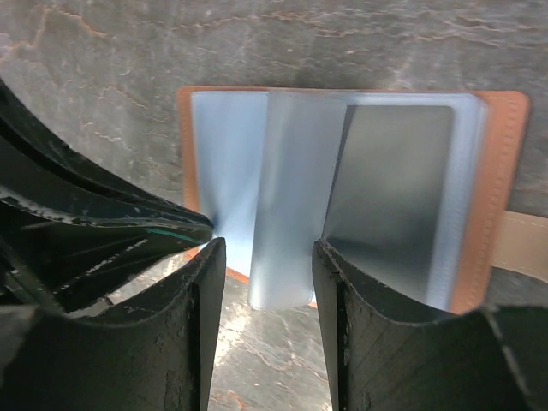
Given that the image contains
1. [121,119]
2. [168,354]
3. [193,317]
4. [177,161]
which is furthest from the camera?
[121,119]

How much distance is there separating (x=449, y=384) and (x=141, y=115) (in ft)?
0.728

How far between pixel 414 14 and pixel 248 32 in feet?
0.256

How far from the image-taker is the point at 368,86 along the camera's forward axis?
0.459 feet

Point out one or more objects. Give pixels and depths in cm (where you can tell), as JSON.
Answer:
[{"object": "clear sleeve leaf", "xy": [287, 197]}, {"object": "grey-silver credit card", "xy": [390, 189], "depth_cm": 13.7}, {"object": "card holder", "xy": [501, 171], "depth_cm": 11.9}]

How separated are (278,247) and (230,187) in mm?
42

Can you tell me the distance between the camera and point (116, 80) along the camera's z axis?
0.739 ft

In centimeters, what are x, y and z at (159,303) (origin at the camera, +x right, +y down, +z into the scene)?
(-2.7, 2.3, 8.0)

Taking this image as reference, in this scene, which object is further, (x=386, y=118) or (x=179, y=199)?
(x=179, y=199)

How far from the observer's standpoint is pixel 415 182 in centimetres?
13.2

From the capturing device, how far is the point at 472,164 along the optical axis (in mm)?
122

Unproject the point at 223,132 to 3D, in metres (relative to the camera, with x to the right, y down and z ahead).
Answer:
(-0.025, -0.038, 0.171)

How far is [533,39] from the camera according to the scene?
0.110 m

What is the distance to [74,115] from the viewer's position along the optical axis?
258 millimetres

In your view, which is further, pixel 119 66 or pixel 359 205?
pixel 119 66

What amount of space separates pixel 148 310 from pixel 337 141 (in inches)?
4.08

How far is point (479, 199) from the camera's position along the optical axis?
12.4 cm

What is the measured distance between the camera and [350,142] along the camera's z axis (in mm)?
142
